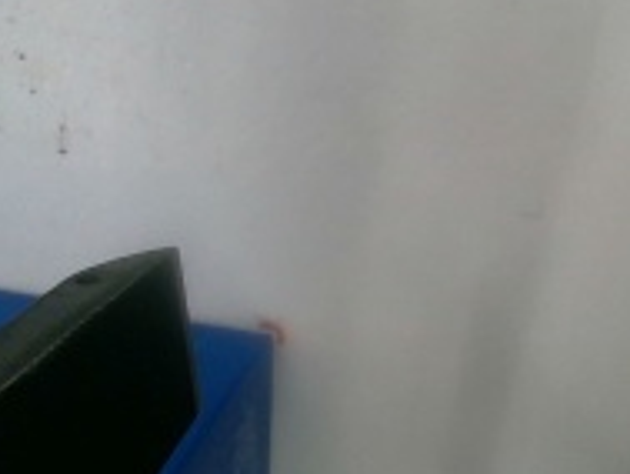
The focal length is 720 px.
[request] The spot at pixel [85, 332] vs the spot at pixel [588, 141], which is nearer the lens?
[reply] The spot at pixel [85, 332]
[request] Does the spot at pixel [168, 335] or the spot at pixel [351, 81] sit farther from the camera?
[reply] The spot at pixel [351, 81]
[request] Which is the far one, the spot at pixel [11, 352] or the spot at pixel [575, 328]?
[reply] The spot at pixel [575, 328]
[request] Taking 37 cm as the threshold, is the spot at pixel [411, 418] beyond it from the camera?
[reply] No
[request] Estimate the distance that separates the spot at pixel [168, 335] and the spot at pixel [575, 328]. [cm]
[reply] 17.4 cm
